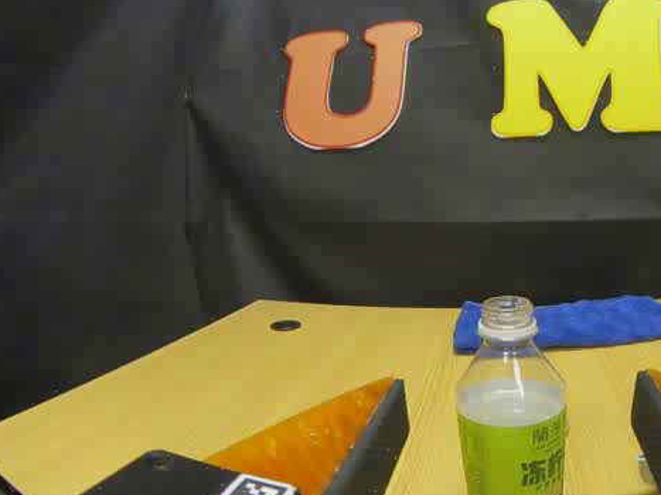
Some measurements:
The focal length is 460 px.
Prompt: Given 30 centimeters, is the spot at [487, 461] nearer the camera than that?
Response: Yes

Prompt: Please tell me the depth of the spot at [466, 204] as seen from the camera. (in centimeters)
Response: 72.4 centimeters

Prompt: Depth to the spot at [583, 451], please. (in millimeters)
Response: 298 millimeters

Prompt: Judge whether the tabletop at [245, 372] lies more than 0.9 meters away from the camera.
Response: No

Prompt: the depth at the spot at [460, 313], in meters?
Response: 0.706 meters

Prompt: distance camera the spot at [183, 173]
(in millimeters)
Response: 967 millimeters

